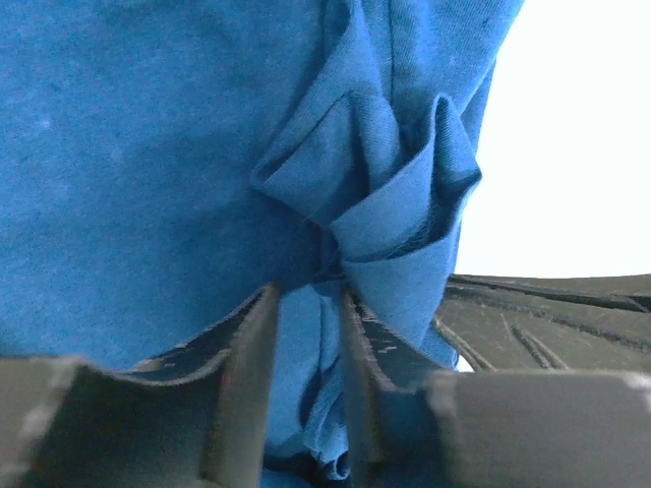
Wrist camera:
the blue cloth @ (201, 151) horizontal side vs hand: left
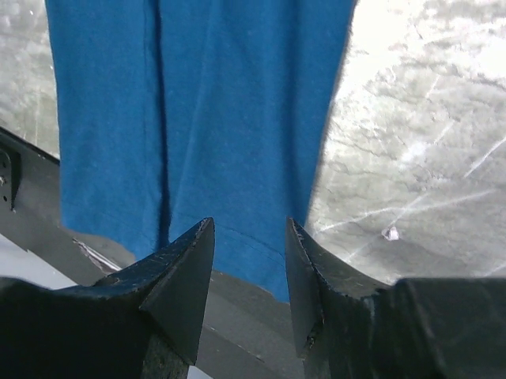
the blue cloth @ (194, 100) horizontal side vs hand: left
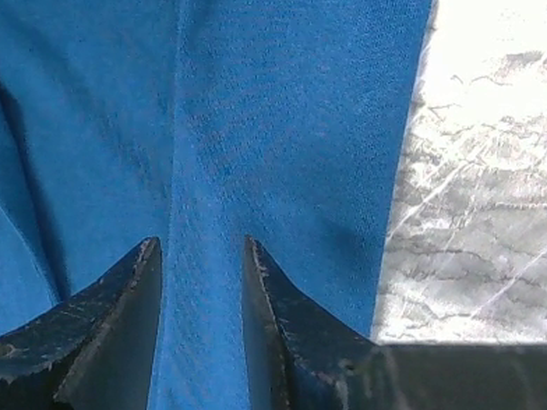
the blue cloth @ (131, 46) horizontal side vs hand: left
